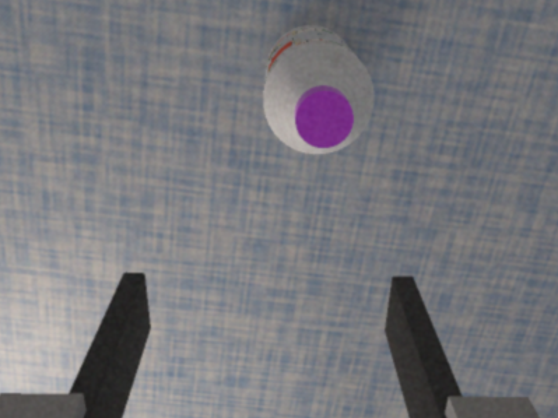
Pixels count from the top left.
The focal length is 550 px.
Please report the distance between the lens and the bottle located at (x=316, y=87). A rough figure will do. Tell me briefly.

28 cm, roughly.

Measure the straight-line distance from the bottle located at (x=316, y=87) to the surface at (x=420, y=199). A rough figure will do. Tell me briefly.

Roughly 20 cm.

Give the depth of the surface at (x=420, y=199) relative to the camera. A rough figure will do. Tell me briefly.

Depth: 45 cm.

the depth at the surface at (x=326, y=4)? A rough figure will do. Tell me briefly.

I'd estimate 38 cm.

